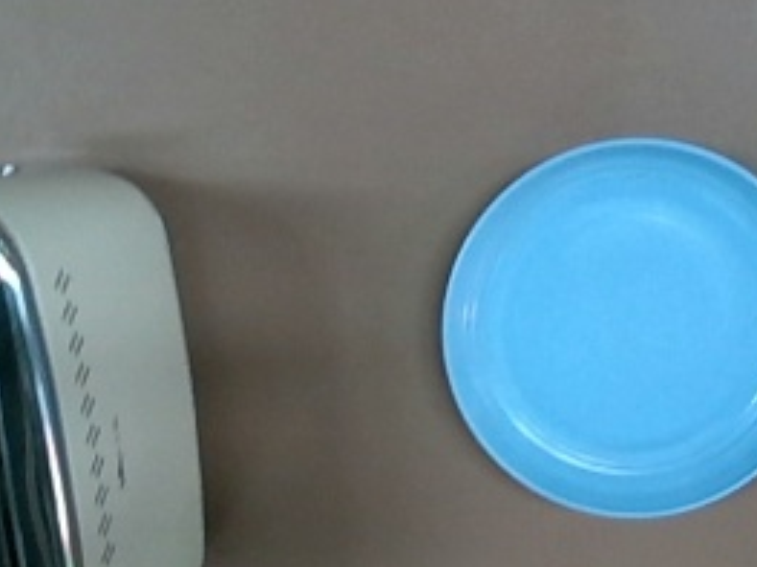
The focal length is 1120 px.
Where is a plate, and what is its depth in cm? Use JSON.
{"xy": [637, 318], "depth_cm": 59.0}
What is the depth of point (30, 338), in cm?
43.1
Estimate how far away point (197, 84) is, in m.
0.589
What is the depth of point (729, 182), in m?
0.567
